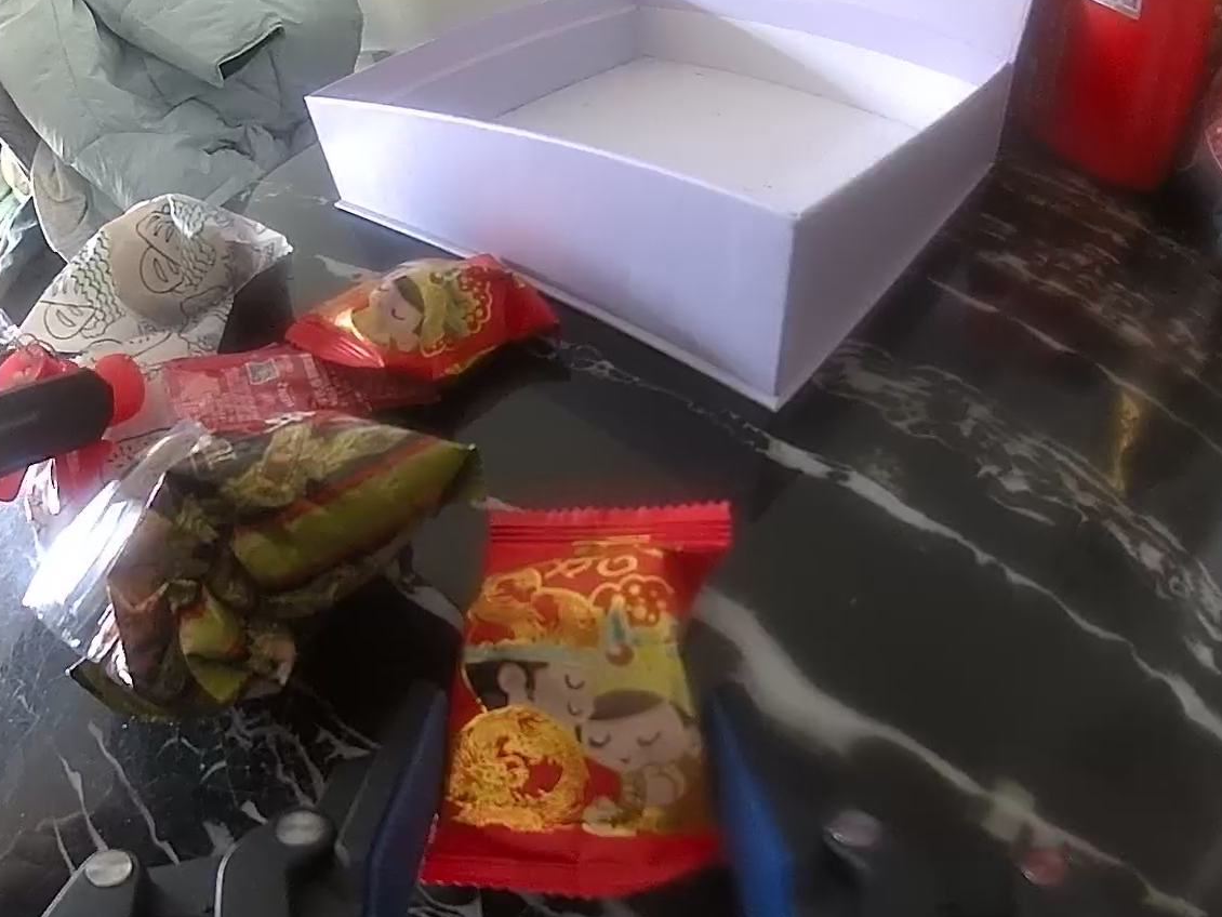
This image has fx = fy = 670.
gripper aperture needed for the red cartoon snack packet seen at x=576, y=758? Report lengths in inches.
Around 1.6 inches, I'd say.
Where along the depth axis is the white box seen at x=720, y=147, counting from the camera? Report lengths in inches.
Around 9.9 inches.
Judging from the image, how far is the white box seen at x=720, y=147 from the red cartoon snack packet seen at x=576, y=758? Report lengths in inches.
roughly 10.2 inches
